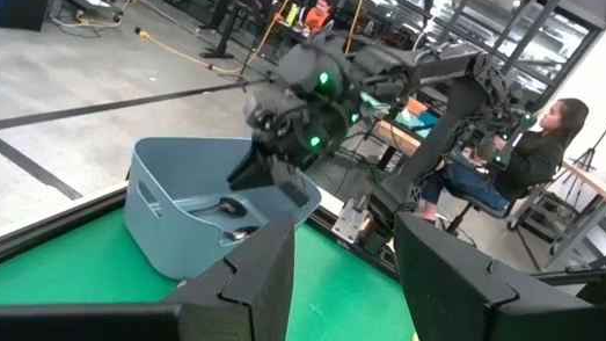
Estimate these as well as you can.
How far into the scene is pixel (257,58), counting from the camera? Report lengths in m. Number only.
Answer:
5.0
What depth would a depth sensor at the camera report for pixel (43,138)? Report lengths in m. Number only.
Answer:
1.9
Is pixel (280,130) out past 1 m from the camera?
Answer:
No
